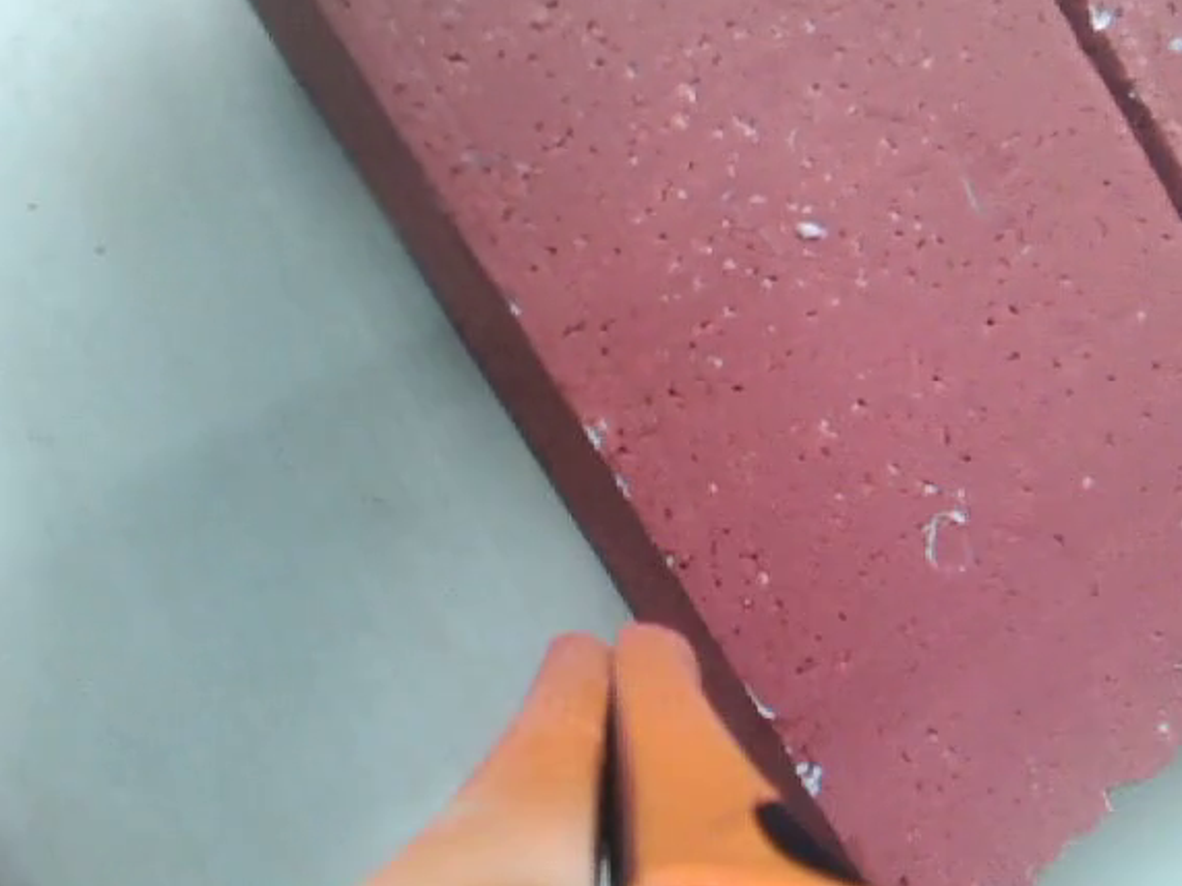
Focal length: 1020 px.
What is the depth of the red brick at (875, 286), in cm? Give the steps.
True size ~ 12.4 cm
Opposite edges: (560, 486), (1127, 128)
Size in pixels = sqrt((1127 - 560)**2 + (486 - 128)**2) = 671 px
Depth = focal length * true size / size in pixels = 1020 * 12.4 / 671 = 18.8 cm
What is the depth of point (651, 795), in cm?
8.2
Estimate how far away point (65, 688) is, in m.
0.182
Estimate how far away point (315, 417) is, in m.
0.197
